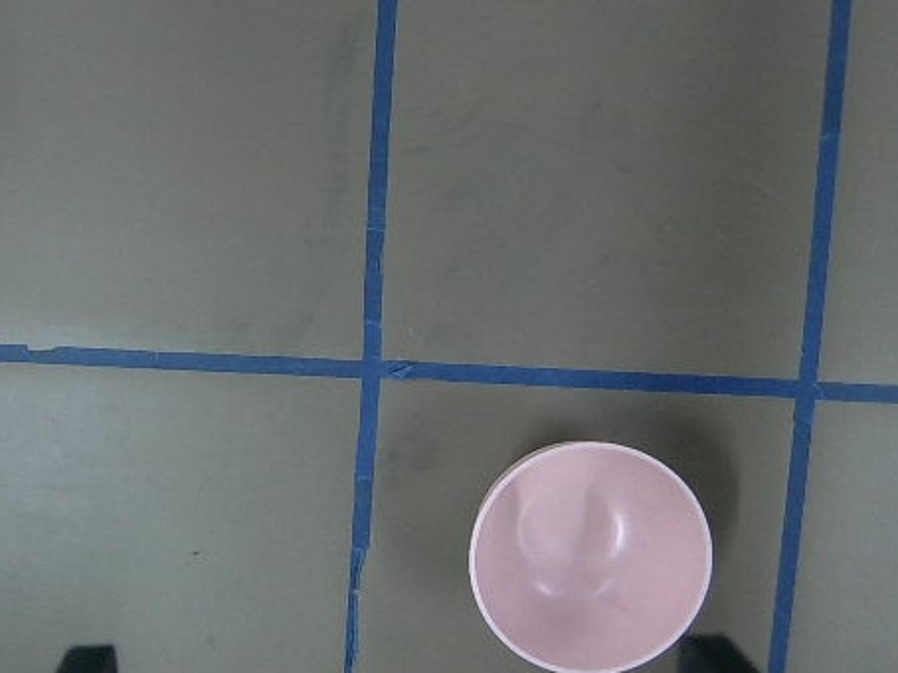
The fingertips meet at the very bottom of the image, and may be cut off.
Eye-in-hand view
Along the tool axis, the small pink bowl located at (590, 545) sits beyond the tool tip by 34 cm.
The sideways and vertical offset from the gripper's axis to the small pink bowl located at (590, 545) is 13 cm to the right and 10 cm down.
